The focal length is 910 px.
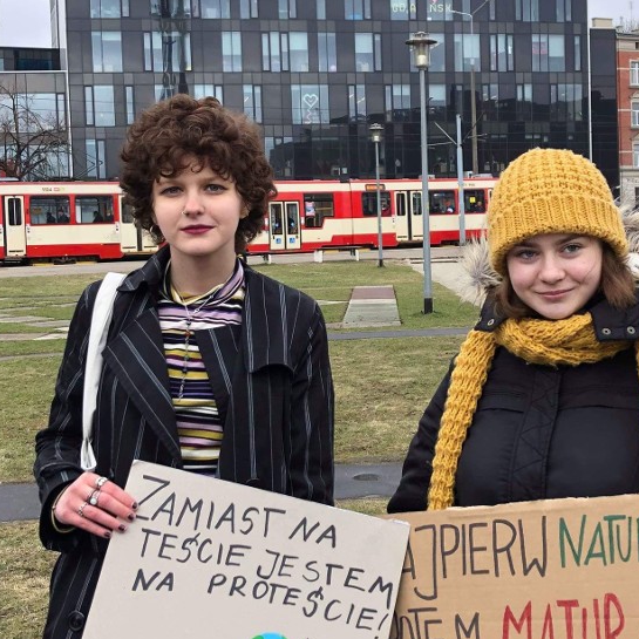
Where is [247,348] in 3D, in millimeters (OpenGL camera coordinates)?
(-170, -69, -2197)

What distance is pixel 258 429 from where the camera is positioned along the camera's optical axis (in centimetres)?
216

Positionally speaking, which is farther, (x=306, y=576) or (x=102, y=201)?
(x=102, y=201)

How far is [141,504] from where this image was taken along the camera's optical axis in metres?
2.08

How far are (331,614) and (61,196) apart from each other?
37.9 meters

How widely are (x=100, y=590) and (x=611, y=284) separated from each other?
1.34 meters

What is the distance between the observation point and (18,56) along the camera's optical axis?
68.9m

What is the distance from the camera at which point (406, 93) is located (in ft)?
204

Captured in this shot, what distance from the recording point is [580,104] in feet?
210

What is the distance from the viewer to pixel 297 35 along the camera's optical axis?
200 feet

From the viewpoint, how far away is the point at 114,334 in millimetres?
2266

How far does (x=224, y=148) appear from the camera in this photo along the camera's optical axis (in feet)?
7.45

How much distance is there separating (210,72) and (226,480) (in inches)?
2397

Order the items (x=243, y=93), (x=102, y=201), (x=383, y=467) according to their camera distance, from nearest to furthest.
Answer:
(x=383, y=467) → (x=102, y=201) → (x=243, y=93)

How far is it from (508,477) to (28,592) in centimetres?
352

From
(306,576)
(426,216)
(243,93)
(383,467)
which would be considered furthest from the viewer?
(243,93)

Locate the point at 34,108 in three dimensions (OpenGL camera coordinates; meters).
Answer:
(-18.76, 13.95, -60.57)

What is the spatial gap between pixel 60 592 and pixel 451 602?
36.1 inches

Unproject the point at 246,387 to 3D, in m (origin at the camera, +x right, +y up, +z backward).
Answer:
(-0.17, -0.16, -2.17)

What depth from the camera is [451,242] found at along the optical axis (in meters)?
44.4

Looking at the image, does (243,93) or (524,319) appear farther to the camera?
(243,93)

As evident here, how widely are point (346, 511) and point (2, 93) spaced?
208ft

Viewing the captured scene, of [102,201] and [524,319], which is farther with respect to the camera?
[102,201]
